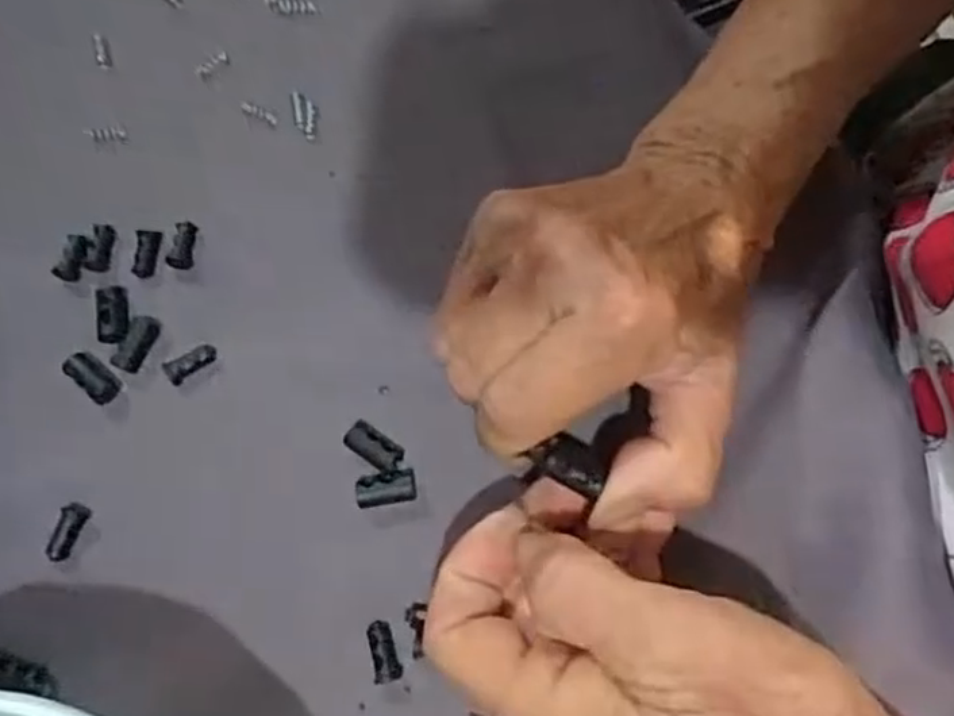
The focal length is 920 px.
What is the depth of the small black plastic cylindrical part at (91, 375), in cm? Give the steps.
Edge pixels: (70, 355), (115, 398)
Real span ~ 2.1 cm
Span in pixels = sqrt((115 - 70)**2 + (398 - 355)**2) = 62 px
Depth = focal length * real span / span in pixels = 920 * 2.1 / 62 = 31.2 cm
